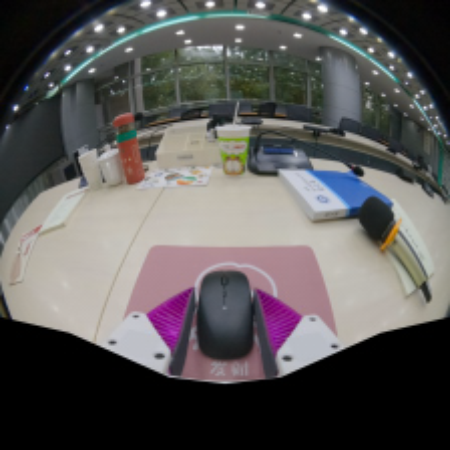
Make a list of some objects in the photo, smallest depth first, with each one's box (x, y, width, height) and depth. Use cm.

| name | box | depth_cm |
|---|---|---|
| pink mouse pad | [125, 245, 210, 137] | 22.1 |
| blue and white box | [279, 169, 115, 52] | 33.3 |
| green and white cup | [217, 125, 34, 50] | 39.3 |
| white cup | [78, 149, 24, 42] | 42.8 |
| white cup | [98, 149, 27, 38] | 43.7 |
| red bottle | [113, 113, 32, 72] | 44.4 |
| black conference microphone base | [247, 125, 117, 52] | 46.7 |
| white paper | [137, 167, 76, 22] | 49.2 |
| beige box | [155, 125, 68, 44] | 55.0 |

